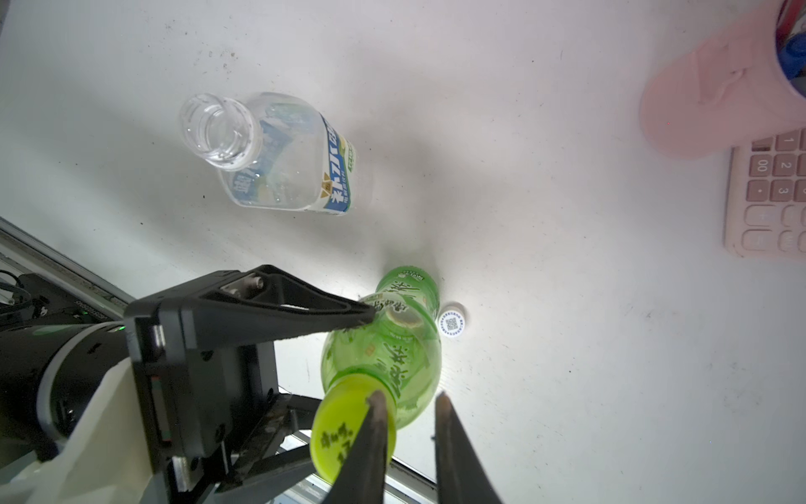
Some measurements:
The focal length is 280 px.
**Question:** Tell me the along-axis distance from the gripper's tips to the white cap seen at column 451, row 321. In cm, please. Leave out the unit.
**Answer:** 18.4

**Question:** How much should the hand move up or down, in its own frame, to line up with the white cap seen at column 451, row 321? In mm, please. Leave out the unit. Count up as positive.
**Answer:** -117

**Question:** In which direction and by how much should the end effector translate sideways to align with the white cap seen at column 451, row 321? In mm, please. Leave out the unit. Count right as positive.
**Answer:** 49

